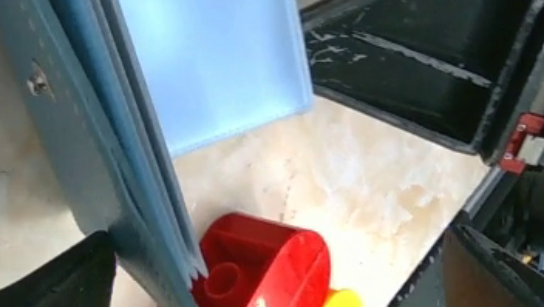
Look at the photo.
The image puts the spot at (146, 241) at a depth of one hundred sixteen millimetres.
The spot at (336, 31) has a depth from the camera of two hundred eleven millimetres.
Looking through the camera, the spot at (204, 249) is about two hundred twenty-seven millimetres away.
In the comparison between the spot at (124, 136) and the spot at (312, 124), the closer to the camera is the spot at (124, 136).
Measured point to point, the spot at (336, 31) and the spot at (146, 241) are one hundred seventeen millimetres apart.
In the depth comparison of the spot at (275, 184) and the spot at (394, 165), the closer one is the spot at (275, 184).
